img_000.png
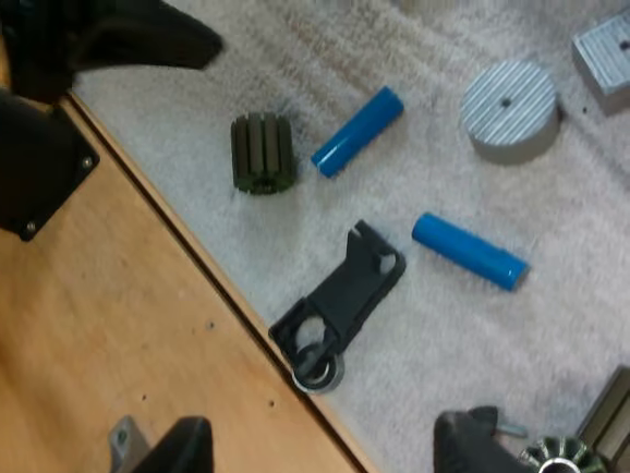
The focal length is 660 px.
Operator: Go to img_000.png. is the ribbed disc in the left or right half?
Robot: Right
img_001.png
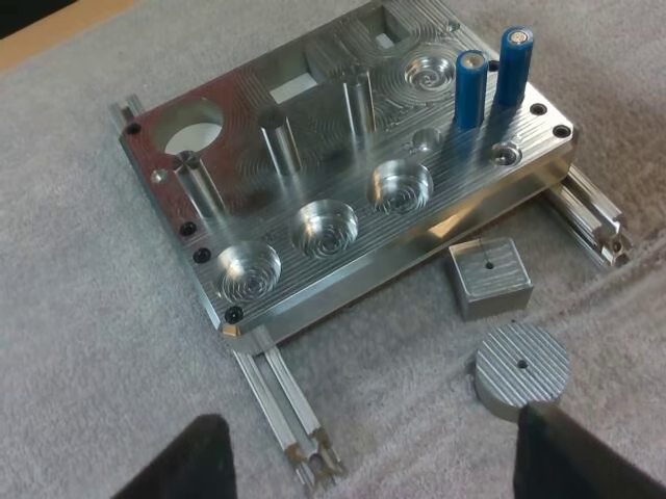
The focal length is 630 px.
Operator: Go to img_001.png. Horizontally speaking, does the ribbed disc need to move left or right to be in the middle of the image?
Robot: Left
